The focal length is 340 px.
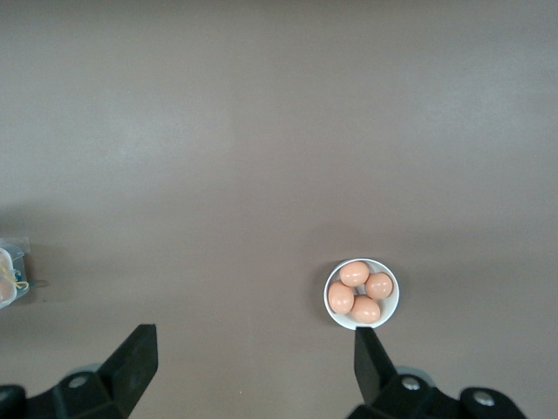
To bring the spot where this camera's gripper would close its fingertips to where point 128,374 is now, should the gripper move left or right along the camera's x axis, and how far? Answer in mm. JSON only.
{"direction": "left", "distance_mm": 45}

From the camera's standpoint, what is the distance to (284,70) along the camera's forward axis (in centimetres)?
53.5

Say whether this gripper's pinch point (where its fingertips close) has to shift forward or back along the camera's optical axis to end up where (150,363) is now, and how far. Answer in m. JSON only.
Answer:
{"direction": "back", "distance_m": 0.021}

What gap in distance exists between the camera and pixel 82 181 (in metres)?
0.566

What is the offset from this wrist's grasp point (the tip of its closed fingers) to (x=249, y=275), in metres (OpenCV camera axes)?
(-0.043, 0.051, 0.415)

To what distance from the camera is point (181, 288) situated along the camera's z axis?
1.918 ft

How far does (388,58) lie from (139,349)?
54.4cm

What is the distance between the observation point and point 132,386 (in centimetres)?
12.5

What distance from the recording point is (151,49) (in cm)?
53.7

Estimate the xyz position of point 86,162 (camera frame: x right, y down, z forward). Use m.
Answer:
(-0.326, -0.081, 0.562)

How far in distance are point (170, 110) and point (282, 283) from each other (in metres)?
0.342

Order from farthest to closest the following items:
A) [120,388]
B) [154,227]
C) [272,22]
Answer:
1. [154,227]
2. [272,22]
3. [120,388]

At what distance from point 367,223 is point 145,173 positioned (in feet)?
1.246

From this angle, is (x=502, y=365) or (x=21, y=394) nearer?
(x=21, y=394)

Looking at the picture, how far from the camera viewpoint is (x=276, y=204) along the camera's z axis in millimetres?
562

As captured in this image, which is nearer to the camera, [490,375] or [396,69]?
[396,69]

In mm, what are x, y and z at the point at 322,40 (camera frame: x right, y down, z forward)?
(65, -268, 529)

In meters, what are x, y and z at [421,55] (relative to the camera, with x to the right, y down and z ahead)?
(0.221, -0.245, 0.527)

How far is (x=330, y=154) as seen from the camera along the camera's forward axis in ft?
1.804

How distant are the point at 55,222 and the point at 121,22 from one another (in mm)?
350

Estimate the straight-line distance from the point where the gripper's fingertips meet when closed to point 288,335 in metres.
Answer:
0.456

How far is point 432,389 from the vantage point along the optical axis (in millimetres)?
102

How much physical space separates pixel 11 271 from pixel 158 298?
242 millimetres

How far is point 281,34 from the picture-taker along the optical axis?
52.9 centimetres

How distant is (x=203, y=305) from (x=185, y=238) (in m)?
0.122

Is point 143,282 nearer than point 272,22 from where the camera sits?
No

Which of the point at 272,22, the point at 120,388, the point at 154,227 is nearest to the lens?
the point at 120,388
